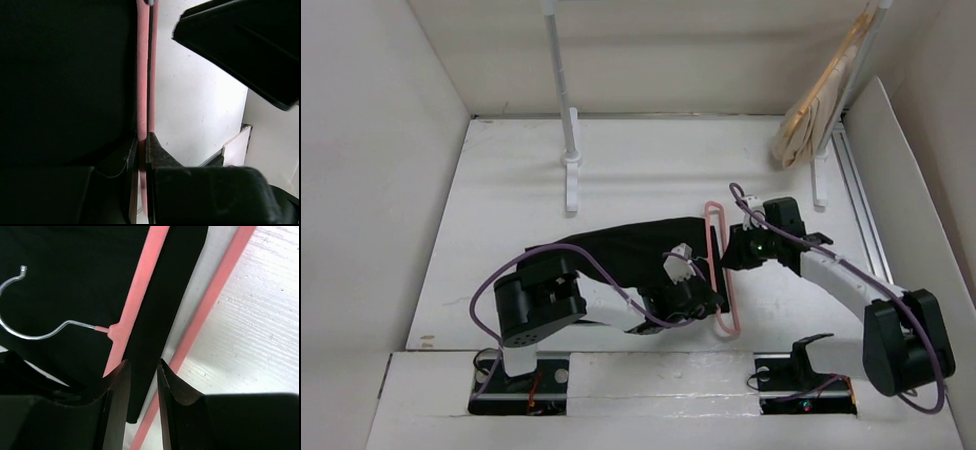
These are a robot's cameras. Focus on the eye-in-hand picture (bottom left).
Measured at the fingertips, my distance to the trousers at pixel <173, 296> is 0.06 metres.
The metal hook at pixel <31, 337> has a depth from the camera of 0.23 metres.
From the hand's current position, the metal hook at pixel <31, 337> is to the left.
